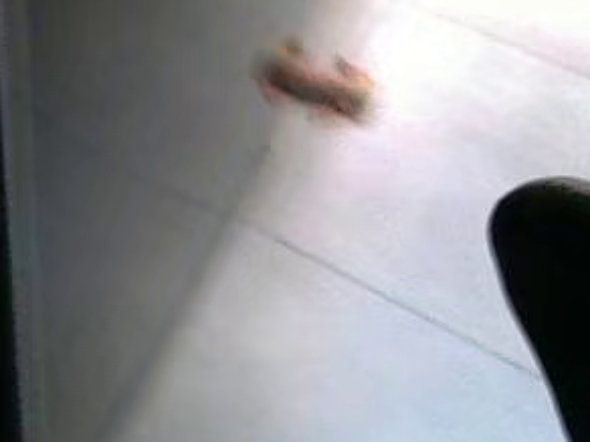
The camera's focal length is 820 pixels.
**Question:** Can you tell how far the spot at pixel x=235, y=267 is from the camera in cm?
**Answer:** 94.9

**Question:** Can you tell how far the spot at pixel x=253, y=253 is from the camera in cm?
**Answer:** 96.7

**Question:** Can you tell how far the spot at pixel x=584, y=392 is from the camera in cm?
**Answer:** 9.5

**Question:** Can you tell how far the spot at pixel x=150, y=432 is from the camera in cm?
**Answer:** 82.9

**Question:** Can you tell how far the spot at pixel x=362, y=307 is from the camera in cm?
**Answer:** 96.2

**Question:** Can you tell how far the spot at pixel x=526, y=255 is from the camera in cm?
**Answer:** 10.5

